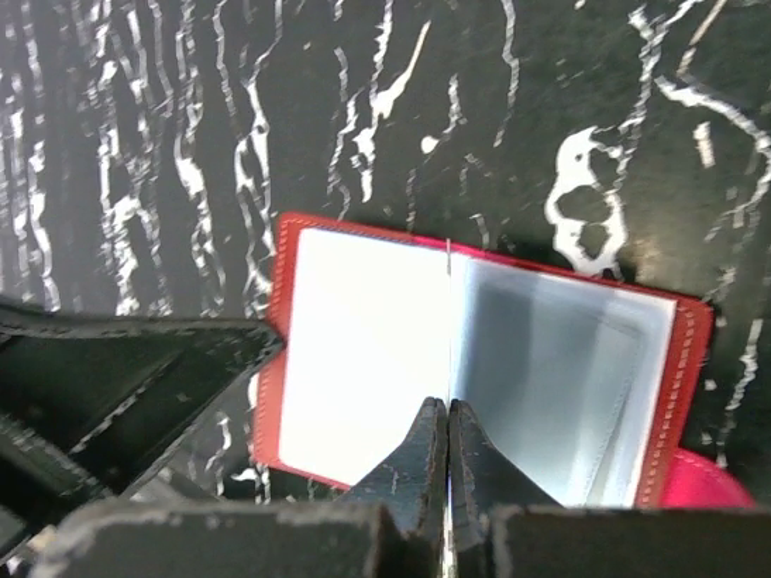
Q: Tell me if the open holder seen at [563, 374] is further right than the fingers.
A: Yes.
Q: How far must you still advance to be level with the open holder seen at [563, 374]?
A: Roughly 19mm.
